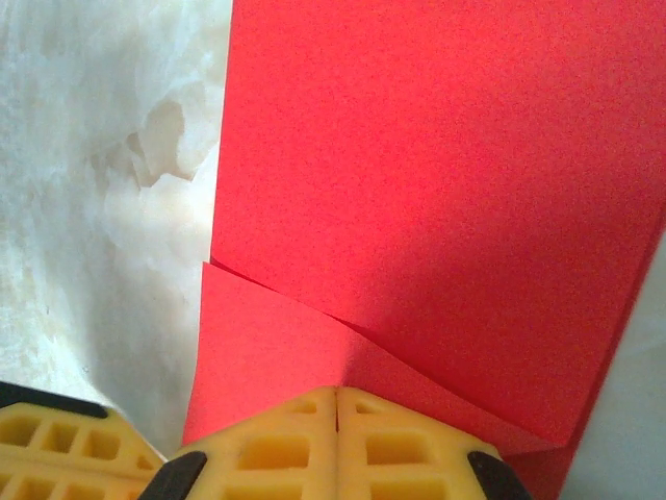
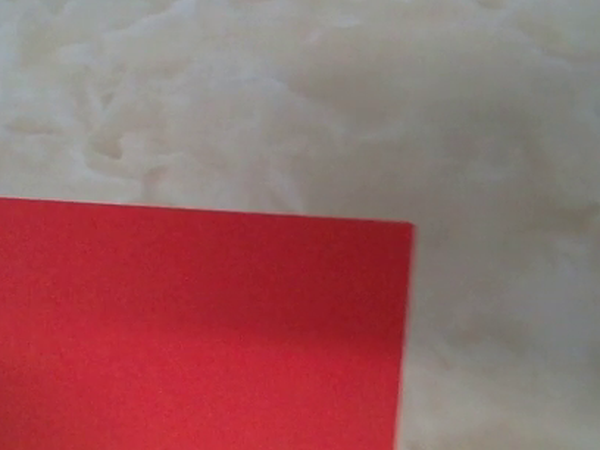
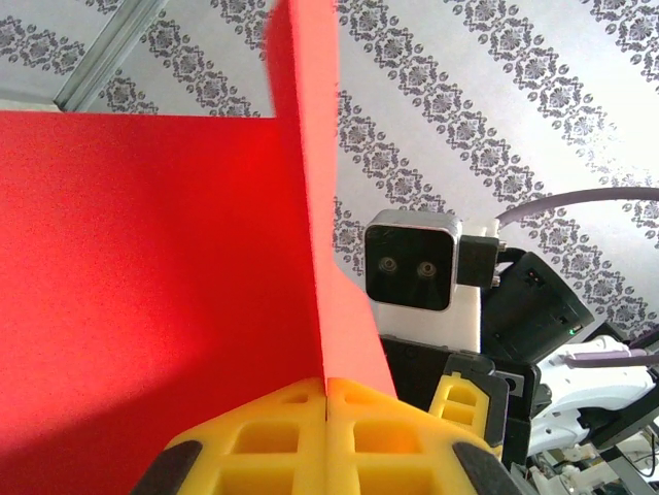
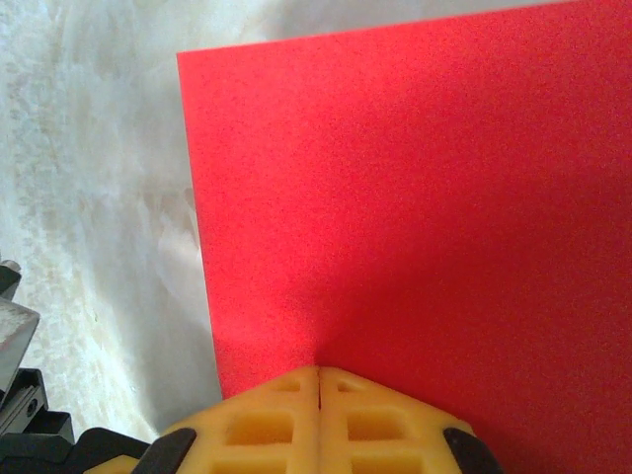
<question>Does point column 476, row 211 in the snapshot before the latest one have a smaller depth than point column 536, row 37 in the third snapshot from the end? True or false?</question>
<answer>False.</answer>
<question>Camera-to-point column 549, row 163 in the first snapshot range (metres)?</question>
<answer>Approx. 0.063m.</answer>
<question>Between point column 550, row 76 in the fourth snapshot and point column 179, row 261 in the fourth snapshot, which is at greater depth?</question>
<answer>Point column 179, row 261 in the fourth snapshot.</answer>
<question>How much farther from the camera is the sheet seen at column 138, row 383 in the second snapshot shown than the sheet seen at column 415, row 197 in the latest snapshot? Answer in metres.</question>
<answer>0.113m.</answer>
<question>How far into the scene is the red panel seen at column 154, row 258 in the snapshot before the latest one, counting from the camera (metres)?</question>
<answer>Approx. 0.119m.</answer>
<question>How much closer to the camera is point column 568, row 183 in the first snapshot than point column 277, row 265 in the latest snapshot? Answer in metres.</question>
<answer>0.033m.</answer>
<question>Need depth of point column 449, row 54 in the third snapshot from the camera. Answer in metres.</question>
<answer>Approx. 0.648m.</answer>
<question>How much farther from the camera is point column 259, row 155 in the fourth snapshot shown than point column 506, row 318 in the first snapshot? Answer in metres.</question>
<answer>0.024m.</answer>
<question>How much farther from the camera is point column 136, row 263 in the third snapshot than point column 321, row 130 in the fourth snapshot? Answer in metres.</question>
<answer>0.036m.</answer>
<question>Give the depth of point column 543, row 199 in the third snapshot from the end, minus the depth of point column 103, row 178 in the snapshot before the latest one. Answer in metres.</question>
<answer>0.056m.</answer>
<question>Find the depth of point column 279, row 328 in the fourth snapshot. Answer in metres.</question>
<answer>Approx. 0.098m.</answer>
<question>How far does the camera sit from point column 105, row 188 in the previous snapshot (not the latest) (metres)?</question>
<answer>Approx. 0.115m.</answer>
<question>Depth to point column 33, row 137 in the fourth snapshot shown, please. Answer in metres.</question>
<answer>Approx. 0.299m.</answer>
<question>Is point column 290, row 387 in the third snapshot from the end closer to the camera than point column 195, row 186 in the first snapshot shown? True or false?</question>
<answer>False.</answer>
